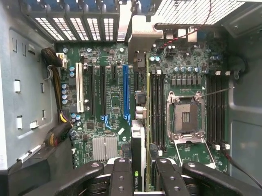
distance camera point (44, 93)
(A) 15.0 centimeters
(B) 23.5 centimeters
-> B
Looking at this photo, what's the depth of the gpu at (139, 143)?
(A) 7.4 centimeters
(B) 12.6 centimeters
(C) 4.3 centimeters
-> B
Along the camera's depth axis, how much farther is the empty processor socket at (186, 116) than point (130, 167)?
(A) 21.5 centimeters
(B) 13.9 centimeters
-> A
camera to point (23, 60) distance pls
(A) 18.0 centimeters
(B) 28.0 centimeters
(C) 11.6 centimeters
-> A
